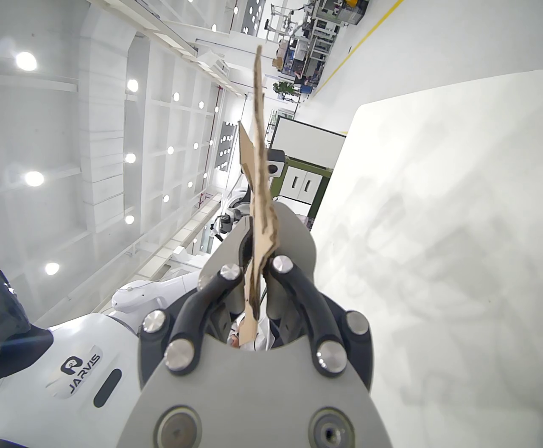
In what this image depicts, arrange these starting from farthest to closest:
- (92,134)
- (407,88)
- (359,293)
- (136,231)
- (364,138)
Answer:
1. (136,231)
2. (92,134)
3. (407,88)
4. (364,138)
5. (359,293)

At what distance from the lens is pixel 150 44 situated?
385.8cm

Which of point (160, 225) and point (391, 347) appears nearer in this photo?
point (391, 347)

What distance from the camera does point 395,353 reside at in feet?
0.750

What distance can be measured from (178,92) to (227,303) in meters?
6.583

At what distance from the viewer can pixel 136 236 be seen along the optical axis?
5470mm

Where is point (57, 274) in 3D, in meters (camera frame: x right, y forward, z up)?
(-4.038, 3.690, -1.191)

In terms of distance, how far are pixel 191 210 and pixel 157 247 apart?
68.71 inches

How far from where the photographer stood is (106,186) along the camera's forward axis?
4.118m

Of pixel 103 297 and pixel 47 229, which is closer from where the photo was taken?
pixel 47 229

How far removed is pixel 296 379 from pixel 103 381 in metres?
0.501

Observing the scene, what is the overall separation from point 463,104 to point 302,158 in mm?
1511

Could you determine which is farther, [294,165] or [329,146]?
[329,146]

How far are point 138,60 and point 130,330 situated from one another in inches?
204.00

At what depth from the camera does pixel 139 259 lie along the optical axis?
5591mm

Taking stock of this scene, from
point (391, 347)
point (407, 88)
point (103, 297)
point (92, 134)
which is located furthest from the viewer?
point (103, 297)

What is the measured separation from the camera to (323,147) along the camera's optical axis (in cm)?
164.2

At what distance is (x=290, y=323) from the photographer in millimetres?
81

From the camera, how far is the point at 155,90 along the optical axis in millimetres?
4544

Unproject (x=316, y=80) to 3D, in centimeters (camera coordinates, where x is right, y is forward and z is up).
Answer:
(133.0, 496.7, 338.4)

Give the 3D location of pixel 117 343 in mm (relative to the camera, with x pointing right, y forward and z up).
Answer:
(-314, 410, -278)

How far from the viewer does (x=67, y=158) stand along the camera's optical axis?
3.331 m

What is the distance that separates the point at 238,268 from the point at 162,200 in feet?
21.898
